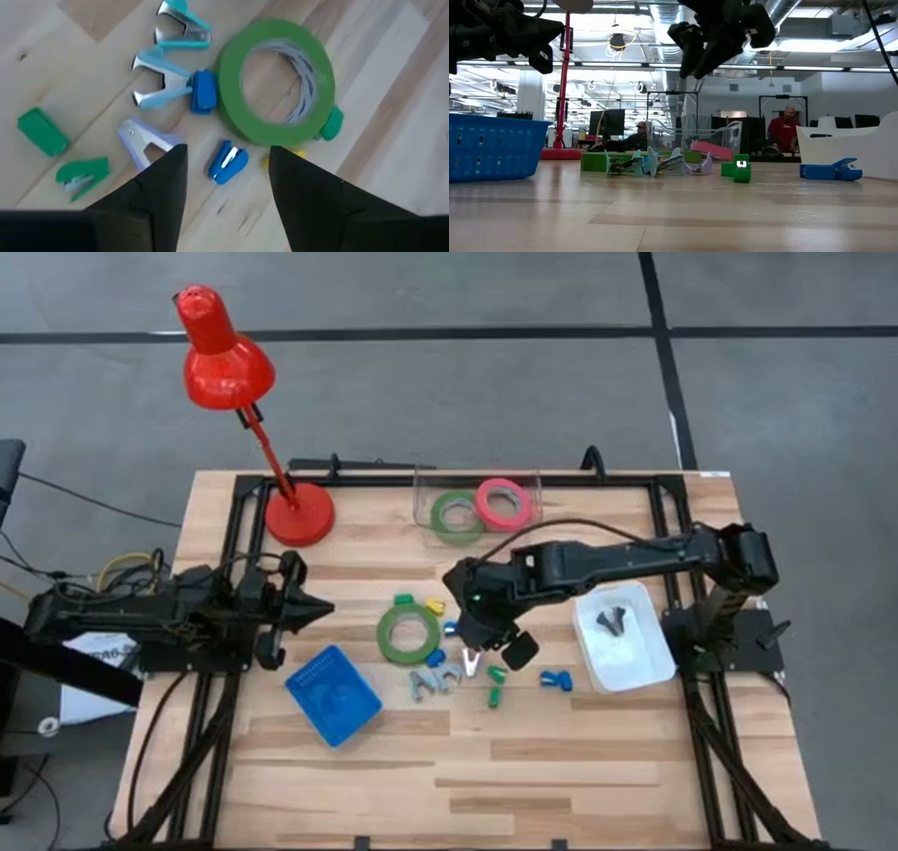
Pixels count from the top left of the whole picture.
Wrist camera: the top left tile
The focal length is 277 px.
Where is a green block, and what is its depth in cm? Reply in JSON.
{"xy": [42, 132], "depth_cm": 20.3}
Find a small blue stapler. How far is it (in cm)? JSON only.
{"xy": [227, 161], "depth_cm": 24.7}
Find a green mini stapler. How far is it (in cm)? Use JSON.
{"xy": [83, 176], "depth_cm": 21.5}
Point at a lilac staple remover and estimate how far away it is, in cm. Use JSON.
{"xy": [148, 139], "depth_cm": 23.1}
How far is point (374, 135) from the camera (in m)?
0.311
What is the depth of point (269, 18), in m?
0.285
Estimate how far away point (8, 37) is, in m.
0.219
